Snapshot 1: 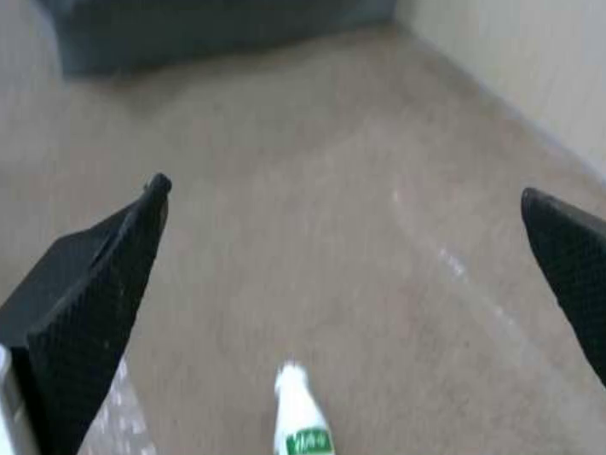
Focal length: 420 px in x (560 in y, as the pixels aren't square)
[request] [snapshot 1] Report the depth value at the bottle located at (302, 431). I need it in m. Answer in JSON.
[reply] {"estimate_m": 0.300}
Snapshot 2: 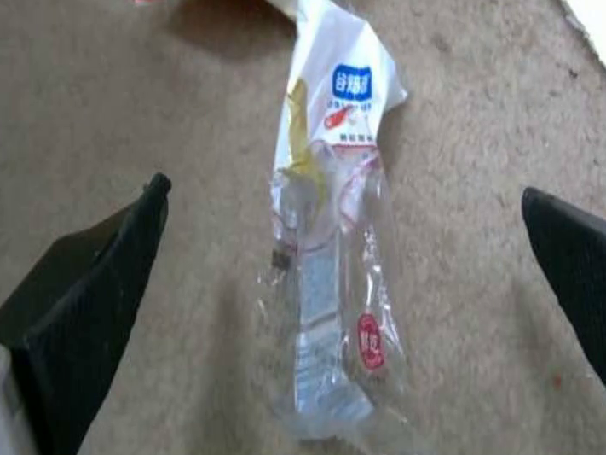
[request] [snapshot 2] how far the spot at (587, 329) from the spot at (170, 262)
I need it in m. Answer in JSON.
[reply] {"estimate_m": 0.134}
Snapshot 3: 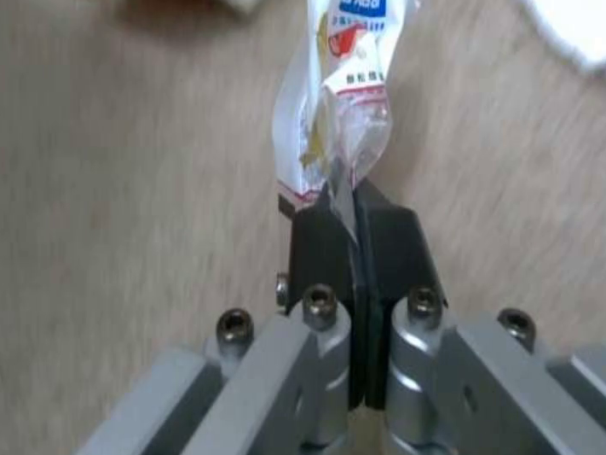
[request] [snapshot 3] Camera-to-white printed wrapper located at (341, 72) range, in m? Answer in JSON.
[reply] {"estimate_m": 0.138}
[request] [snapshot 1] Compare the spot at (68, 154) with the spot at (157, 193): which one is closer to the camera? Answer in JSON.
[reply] {"estimate": "spot at (157, 193)"}
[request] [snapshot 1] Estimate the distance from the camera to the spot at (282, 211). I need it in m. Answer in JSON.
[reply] {"estimate_m": 0.484}
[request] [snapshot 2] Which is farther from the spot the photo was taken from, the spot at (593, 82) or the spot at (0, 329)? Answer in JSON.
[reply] {"estimate": "spot at (593, 82)"}
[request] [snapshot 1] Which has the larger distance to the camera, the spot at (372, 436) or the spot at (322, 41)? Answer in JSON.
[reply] {"estimate": "spot at (322, 41)"}
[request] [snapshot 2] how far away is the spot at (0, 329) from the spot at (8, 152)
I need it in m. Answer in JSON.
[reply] {"estimate_m": 0.140}
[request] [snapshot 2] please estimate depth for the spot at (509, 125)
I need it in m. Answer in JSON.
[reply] {"estimate_m": 0.179}
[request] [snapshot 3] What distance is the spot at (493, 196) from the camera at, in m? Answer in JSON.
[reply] {"estimate_m": 0.161}
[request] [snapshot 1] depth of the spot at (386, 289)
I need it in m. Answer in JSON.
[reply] {"estimate_m": 0.438}
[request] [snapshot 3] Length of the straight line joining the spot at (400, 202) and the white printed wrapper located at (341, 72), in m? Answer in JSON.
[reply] {"estimate_m": 0.046}
